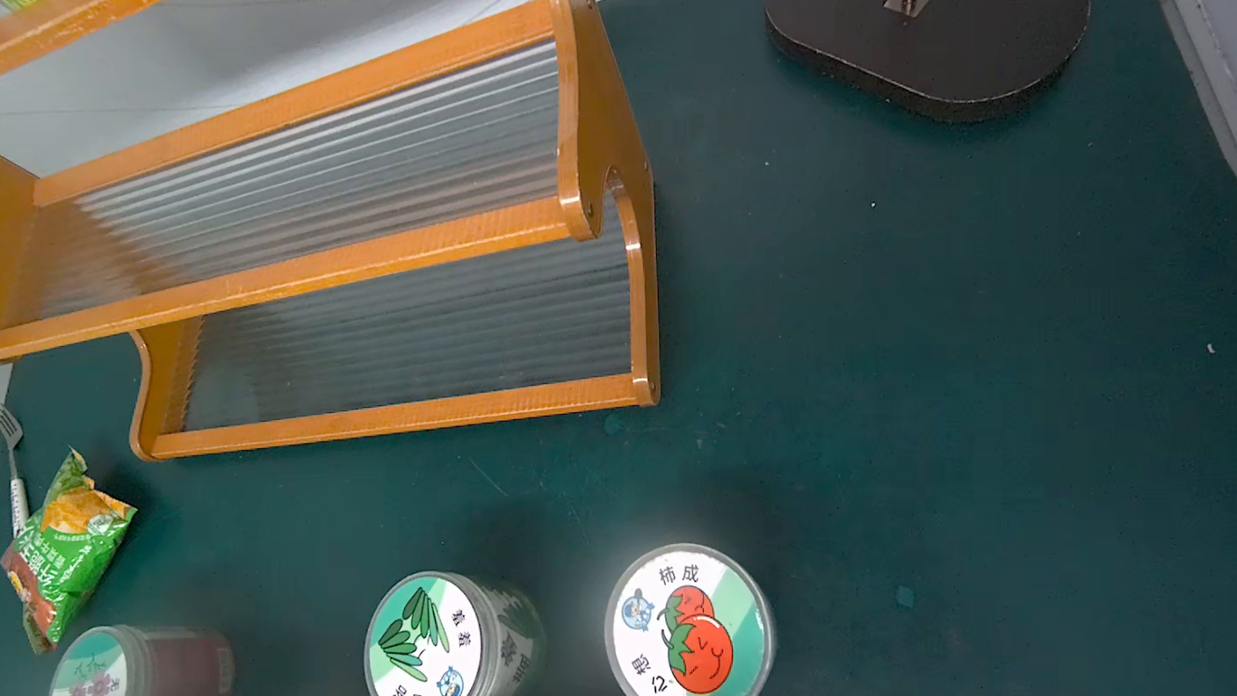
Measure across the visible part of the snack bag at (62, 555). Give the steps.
Physical size ≈ 8.7 cm
Opposite edges: (23, 530), (99, 578)
Size in the image = sqrt((99 - 23)^2 + (578 - 530)^2) = 90 px
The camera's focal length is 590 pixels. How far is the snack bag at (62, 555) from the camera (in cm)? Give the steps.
Distance = focal length * physical size / size in the image = 590 * 8.7 / 90 = 57.0 cm
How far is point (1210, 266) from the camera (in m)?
0.339
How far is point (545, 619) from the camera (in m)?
0.414
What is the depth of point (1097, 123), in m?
0.379
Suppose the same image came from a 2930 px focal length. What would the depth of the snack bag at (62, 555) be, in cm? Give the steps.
Distance = focal length * physical size / size in the image = 2930 * 8.7 / 90 = 283.2 cm
